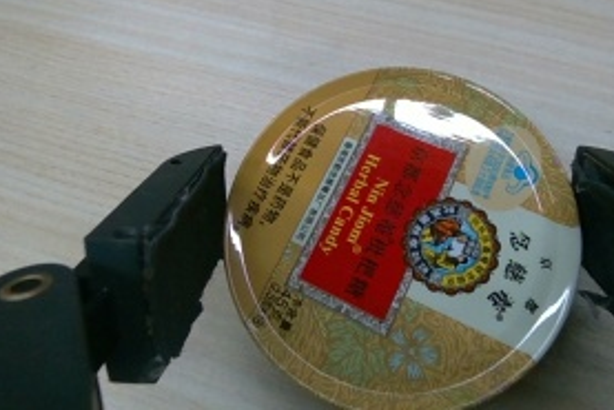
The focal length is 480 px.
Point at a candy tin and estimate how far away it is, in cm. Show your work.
Pixel: (402, 253)
Endpoints: (227, 238), (579, 238)
Size in the image = 579 - 227 = 352 px
Physical size: about 6.7 cm
Depth = focal length * physical size / size in the image = 480 * 6.7 / 352 = 9.1 cm
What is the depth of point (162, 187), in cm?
7.4
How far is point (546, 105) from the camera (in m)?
0.13
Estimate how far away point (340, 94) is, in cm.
10.8
